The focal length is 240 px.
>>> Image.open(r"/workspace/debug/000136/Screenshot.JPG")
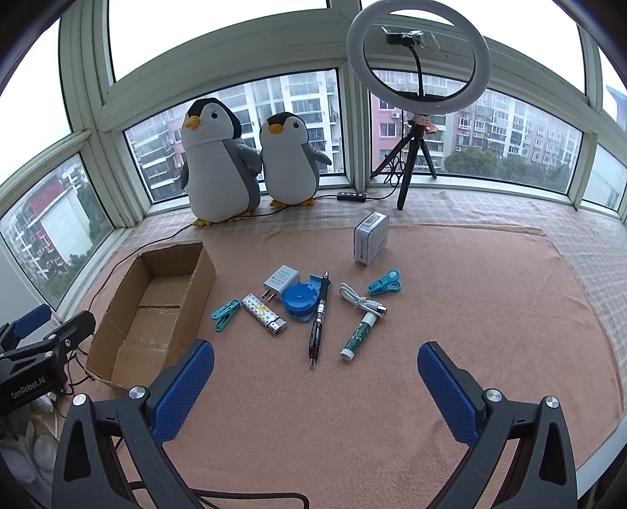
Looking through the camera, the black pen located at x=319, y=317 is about 0.315 m away.
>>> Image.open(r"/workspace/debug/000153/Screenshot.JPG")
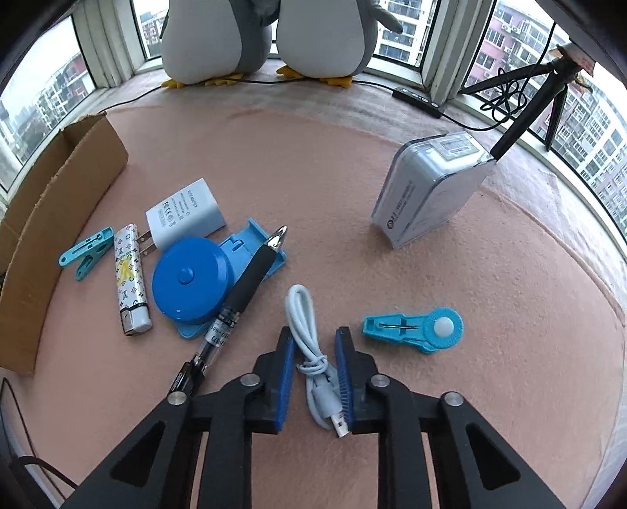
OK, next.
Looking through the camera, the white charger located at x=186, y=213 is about 0.129 m away.
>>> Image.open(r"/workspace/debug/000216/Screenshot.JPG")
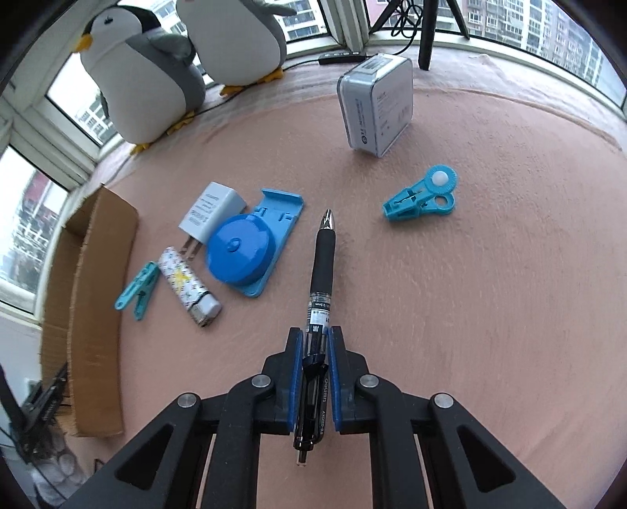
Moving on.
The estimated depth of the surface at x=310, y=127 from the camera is 0.201 m.
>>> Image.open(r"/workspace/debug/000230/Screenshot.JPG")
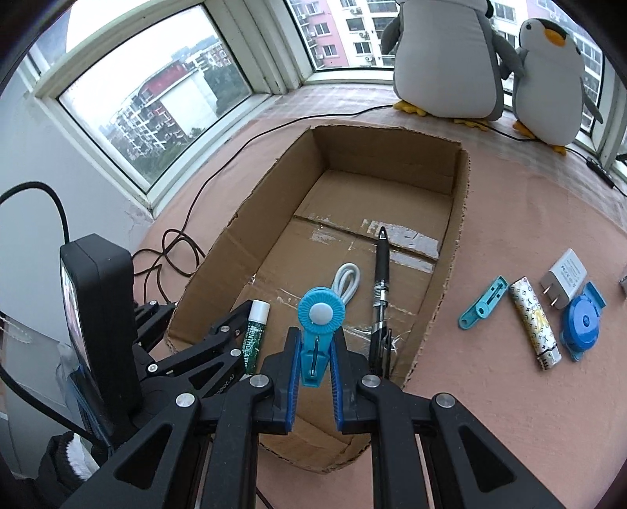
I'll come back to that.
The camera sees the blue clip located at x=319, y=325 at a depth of 0.102 m.
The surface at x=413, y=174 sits 0.215 m from the camera.
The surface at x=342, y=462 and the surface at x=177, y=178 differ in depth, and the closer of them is the surface at x=342, y=462.
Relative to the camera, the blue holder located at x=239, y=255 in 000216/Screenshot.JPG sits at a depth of 0.149 m.
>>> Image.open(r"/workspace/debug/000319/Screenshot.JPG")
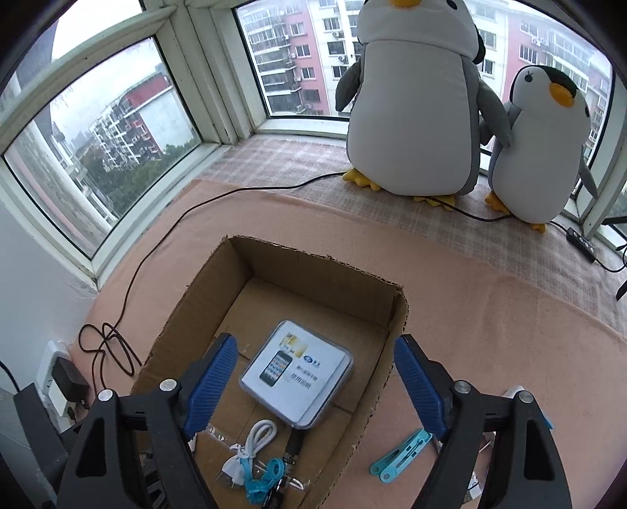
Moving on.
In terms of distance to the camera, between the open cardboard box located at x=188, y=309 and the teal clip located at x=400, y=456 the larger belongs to the open cardboard box.
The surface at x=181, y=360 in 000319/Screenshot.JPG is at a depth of 0.193 m.
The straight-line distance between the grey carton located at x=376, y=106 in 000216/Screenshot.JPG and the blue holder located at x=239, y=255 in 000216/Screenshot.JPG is 0.131 m.
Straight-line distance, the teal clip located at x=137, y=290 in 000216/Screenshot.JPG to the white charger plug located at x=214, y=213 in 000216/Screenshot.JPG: 0.100 m.
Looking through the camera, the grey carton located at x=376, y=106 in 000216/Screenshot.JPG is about 0.124 m away.
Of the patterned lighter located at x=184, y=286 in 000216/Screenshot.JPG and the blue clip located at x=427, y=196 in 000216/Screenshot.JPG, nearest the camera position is the blue clip.
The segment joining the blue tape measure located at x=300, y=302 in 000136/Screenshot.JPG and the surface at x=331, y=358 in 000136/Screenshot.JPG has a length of 0.089 m.
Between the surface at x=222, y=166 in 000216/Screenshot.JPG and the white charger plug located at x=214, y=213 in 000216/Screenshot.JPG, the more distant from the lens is the surface at x=222, y=166 in 000216/Screenshot.JPG.
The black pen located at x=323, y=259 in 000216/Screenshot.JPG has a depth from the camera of 0.135 m.
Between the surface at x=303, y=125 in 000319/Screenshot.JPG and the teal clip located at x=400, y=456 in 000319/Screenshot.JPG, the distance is 0.518 m.
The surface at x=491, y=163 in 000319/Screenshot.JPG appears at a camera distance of 0.230 m.
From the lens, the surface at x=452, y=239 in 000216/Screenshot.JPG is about 0.136 m away.
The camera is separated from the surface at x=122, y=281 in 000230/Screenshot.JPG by 0.073 m.
